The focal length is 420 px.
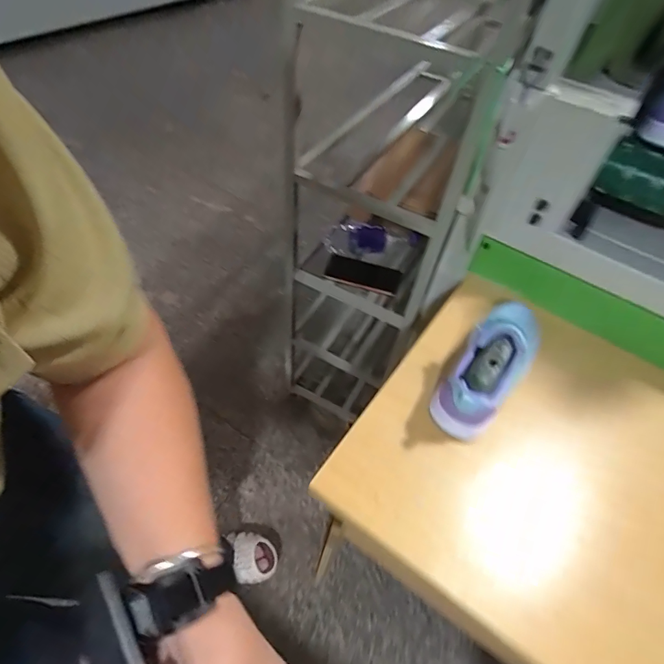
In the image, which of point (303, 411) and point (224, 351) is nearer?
point (303, 411)

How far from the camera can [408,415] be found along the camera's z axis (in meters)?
0.549

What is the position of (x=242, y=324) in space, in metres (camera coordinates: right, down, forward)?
(-0.354, -0.029, 1.655)

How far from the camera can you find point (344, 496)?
482 millimetres

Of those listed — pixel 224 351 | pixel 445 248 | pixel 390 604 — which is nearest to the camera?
pixel 445 248

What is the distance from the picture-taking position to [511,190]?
1.996 feet

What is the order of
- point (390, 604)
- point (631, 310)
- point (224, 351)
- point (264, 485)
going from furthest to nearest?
1. point (224, 351)
2. point (264, 485)
3. point (390, 604)
4. point (631, 310)

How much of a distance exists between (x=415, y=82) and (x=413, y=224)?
0.669 meters

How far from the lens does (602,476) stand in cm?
52.7

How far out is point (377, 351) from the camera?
1.215 meters

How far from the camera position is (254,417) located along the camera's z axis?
1.376 meters

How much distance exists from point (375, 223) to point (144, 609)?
2.732ft

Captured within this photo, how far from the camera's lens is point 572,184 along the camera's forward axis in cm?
56.4

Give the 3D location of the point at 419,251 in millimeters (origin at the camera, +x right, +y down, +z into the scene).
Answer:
(204, -187, 982)

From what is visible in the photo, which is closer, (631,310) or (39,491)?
(39,491)

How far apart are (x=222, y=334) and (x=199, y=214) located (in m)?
0.683

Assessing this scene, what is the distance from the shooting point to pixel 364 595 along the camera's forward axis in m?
1.076

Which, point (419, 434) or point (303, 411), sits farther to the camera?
point (303, 411)

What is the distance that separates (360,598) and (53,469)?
0.874 m

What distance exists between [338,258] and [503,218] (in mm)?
413

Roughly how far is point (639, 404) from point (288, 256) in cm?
134.5

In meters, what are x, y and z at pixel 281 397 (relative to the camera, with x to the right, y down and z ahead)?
(-0.168, 0.220, 1.405)

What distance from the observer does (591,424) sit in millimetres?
561
